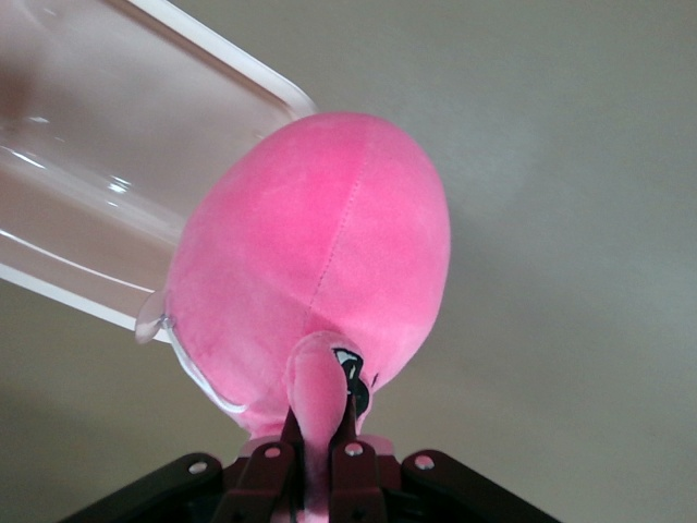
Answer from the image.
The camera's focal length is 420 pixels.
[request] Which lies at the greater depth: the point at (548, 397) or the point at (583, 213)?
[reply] Comparing how far the point at (548, 397) and the point at (583, 213) are from the camera, the farther is the point at (548, 397).
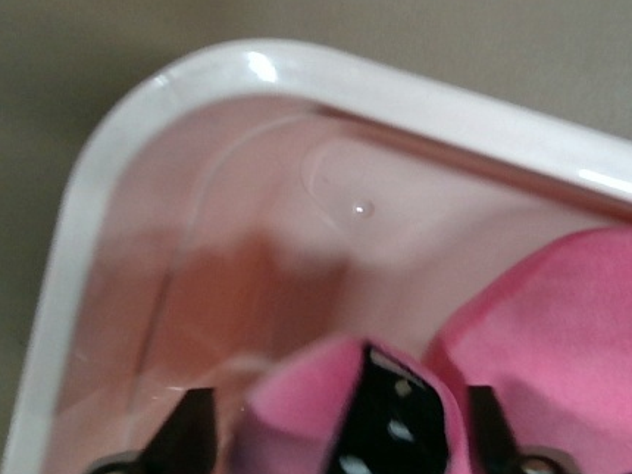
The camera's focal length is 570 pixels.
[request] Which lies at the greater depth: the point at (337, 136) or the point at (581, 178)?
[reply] Comparing how far the point at (337, 136) and the point at (581, 178) are from the camera, the farther is the point at (337, 136).
